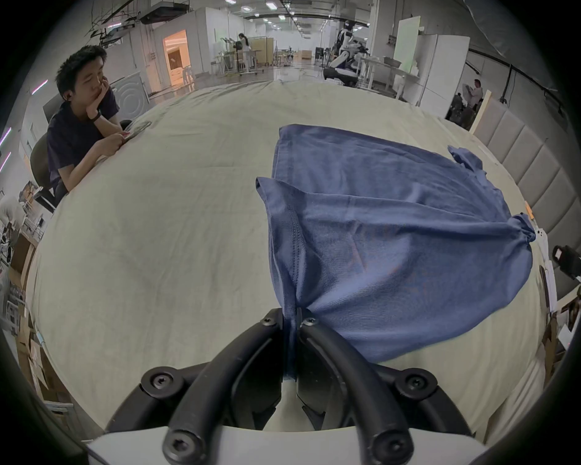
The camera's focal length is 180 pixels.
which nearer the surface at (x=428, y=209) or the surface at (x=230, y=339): surface at (x=230, y=339)
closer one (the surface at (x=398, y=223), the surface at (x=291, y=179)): surface at (x=398, y=223)
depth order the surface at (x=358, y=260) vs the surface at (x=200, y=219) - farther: surface at (x=200, y=219)
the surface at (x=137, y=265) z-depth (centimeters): 14.8
